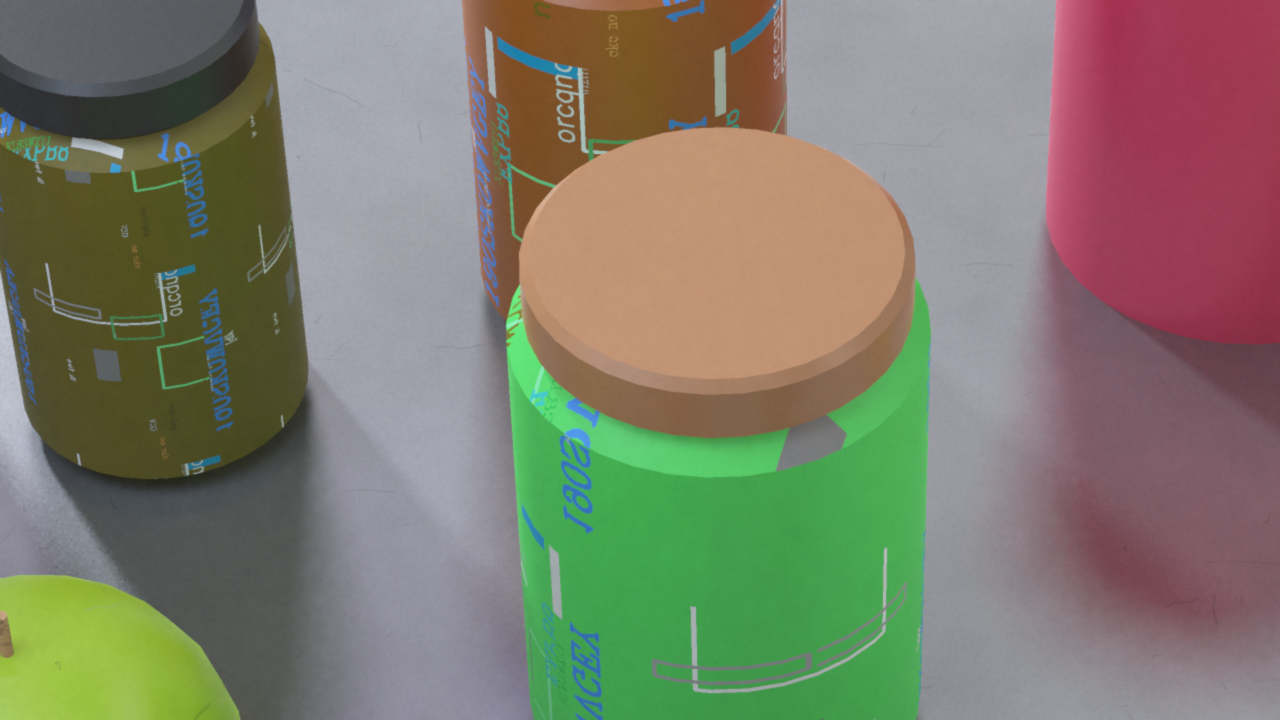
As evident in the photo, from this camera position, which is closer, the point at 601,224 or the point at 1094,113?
the point at 601,224

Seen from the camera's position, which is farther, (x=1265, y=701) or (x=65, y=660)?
(x=1265, y=701)

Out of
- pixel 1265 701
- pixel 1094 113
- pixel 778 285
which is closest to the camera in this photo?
pixel 778 285

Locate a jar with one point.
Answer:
[720, 436]

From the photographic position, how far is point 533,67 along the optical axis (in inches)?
35.29

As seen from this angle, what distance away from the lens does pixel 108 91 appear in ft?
2.805

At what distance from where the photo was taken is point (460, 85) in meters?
1.030

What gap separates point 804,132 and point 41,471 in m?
0.204

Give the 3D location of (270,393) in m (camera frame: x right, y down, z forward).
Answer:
(-0.081, 0.007, 0.927)

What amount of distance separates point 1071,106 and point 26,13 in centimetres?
23.5

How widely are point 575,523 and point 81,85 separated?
0.467 feet

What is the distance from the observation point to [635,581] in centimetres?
80.3

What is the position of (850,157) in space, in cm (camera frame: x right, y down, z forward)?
(5.0, -4.8, 100.7)

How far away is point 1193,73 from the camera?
90.8cm

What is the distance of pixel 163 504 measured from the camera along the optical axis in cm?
92.9

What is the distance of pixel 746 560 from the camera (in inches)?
31.29

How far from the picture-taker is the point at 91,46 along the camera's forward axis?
86.3 cm

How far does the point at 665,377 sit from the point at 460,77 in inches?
10.87
